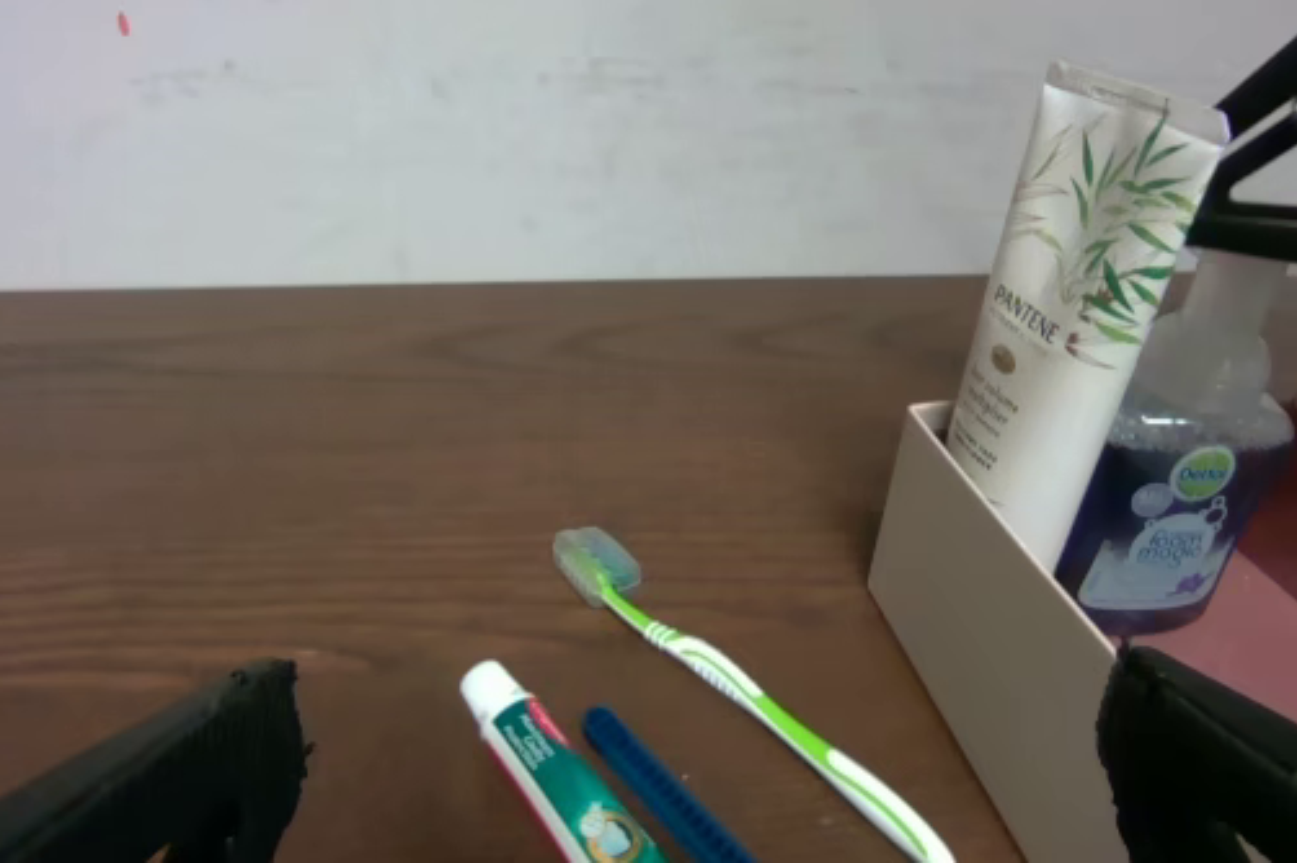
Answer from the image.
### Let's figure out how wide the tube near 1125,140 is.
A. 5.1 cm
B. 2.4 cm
A. 5.1 cm

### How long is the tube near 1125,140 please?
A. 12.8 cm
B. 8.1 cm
A. 12.8 cm

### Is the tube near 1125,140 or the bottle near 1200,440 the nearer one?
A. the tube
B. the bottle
A. the tube

